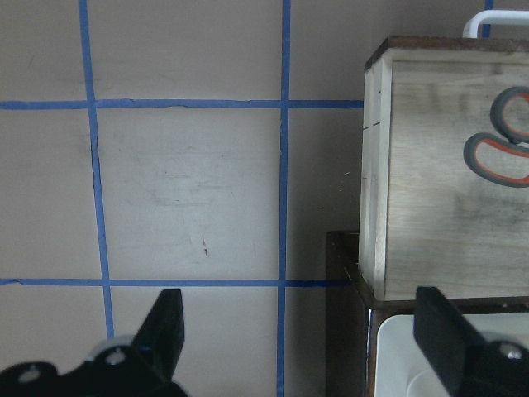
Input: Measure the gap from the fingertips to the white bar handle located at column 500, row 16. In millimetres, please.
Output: 323
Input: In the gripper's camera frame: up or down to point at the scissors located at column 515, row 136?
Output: up
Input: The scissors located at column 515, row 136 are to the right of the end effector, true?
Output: Yes
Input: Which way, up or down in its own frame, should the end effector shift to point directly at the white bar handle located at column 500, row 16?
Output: up
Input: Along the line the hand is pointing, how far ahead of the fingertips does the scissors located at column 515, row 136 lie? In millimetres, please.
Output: 238
